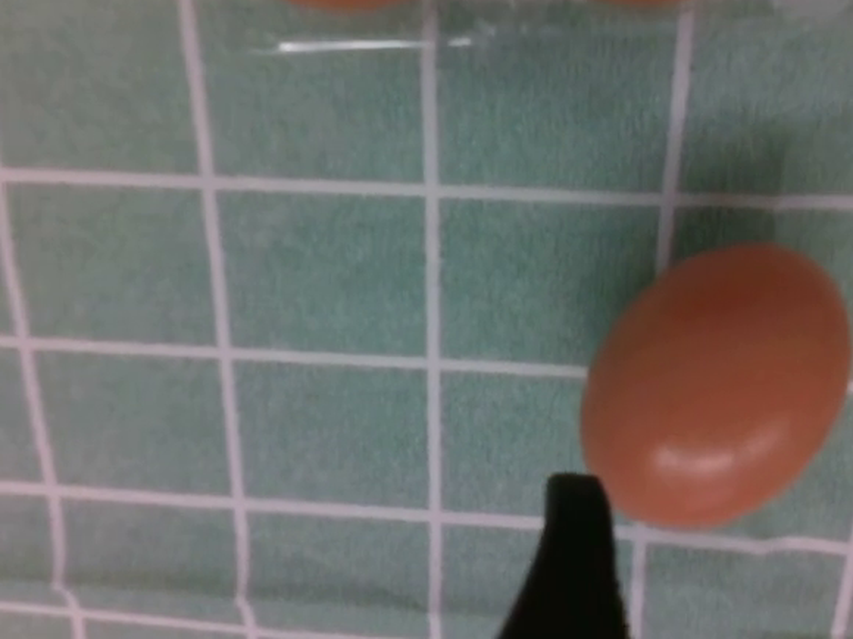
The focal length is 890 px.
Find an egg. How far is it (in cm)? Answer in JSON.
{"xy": [716, 382], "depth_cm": 16.9}
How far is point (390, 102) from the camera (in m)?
0.20
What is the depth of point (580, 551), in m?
0.09
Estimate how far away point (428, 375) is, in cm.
22.8
